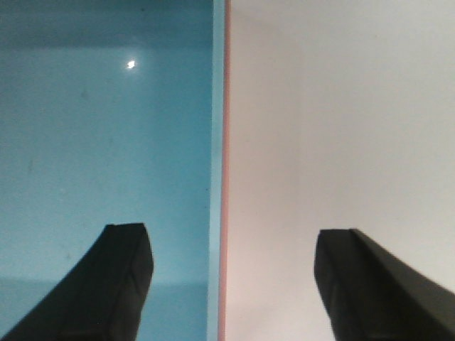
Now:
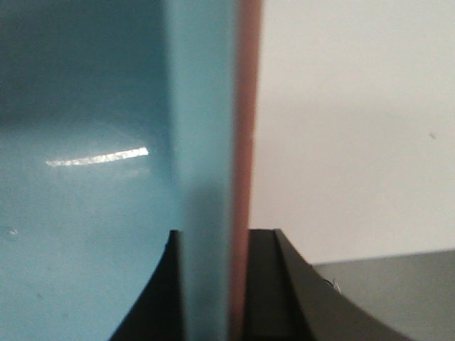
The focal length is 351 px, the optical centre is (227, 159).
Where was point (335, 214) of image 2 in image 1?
[274, 285]
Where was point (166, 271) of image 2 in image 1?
on the gripper
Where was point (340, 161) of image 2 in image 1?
[269, 232]
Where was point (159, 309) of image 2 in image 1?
on the gripper
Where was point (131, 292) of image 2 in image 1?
out of view
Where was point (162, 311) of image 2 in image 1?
on the gripper
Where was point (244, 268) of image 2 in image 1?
on the gripper
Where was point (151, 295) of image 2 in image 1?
on the gripper
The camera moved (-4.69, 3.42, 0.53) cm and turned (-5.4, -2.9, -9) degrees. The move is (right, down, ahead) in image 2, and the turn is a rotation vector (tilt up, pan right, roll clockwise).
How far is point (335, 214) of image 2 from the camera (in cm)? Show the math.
In image 1: (274, 285)
Lens distortion: small
With the camera's turn undone = (274, 285) rotated by (5.4, 2.9, 9) degrees = (273, 257)
Shift in x = 273 - 335 = -62 px
Pixels from centre = 273 - 227 = 46 px
Depth = (focal length · move right - pixels from centre · move ahead) / shift = (351 · (-4.69) - 46 · 0.53) / (-62) = (-1646.19 - 24.38) / (-62) = -1670.57 / (-62) = 26.9 cm
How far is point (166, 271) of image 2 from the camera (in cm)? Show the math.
In image 1: it moves with the camera, so can't triangulate
Depth ≈ 9.1 cm
